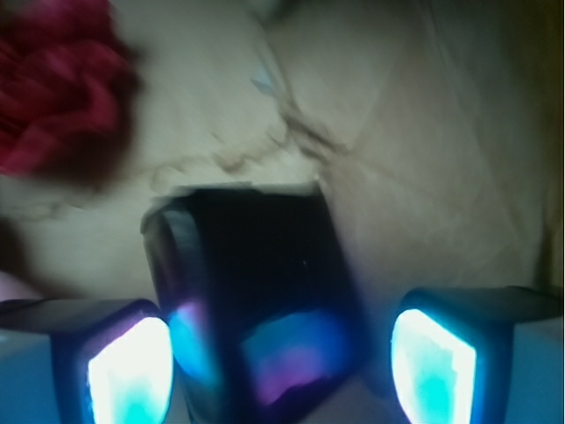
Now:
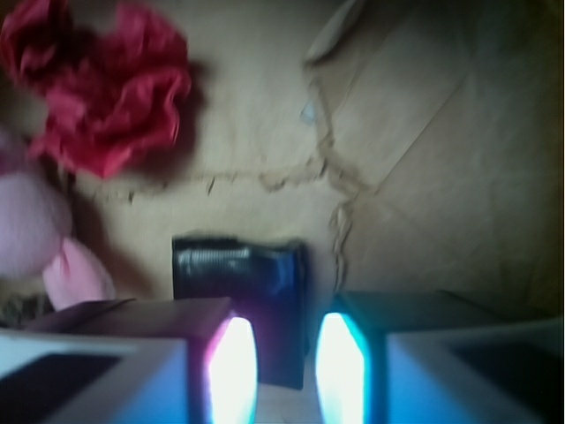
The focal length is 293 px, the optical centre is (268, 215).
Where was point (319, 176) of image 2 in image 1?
[284, 144]
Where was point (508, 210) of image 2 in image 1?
[500, 146]
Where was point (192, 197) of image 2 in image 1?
[133, 197]
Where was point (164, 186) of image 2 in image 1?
[96, 191]
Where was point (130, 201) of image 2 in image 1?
[53, 217]
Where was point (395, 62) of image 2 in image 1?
[343, 15]
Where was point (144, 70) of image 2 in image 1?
[58, 43]
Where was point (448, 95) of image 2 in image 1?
[405, 40]
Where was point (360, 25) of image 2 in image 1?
out of view
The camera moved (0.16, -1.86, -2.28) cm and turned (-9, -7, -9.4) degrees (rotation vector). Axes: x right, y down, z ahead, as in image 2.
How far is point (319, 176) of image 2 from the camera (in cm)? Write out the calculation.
Match in image 1: (284, 144)
Lens distortion: small
With the camera's turn undone = (284, 144) rotated by (9, 7, 9.4) degrees = (338, 98)
Disparity in y = 98 - 176 = -78 px
Pixels from centre = 98 - 215 = -117 px
Depth = (focal length · move down - pixels from centre · move ahead) / disparity = (293 · (-1.86) - (-117) · (-2.28)) / (-78) = (-544.98 - 266.76) / (-78) = -811.74 / (-78) = 10.4 cm
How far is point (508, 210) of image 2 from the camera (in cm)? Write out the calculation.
Match in image 1: (500, 146)
Lens distortion: too large to triangulate
Estimated depth ≈ 9.3 cm
